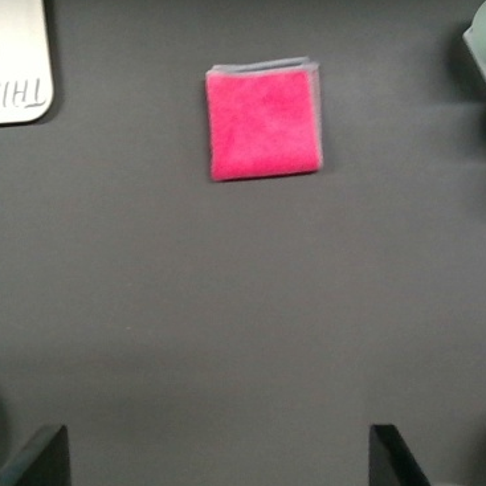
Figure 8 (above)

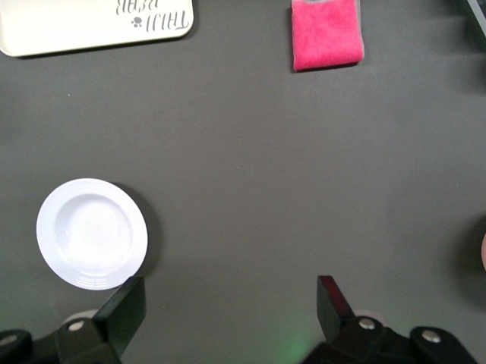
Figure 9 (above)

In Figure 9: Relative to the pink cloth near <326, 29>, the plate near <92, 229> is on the left in the image.
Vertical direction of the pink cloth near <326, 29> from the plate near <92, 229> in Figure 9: up
